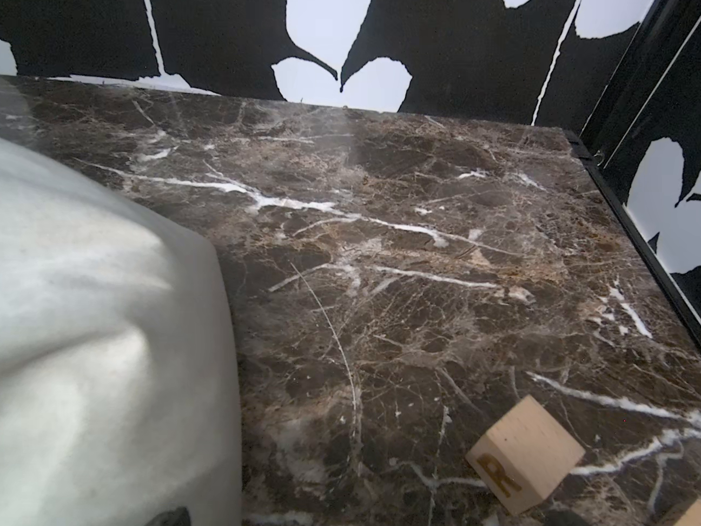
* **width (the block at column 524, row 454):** 40mm.
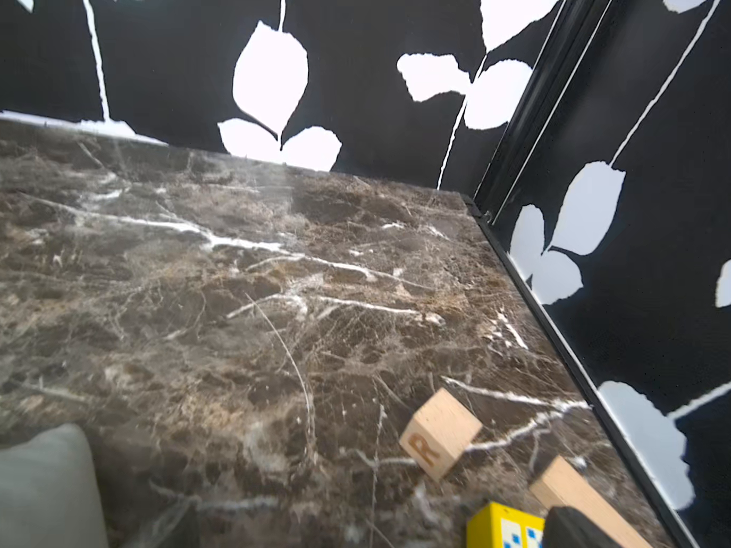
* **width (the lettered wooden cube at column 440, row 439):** 40mm.
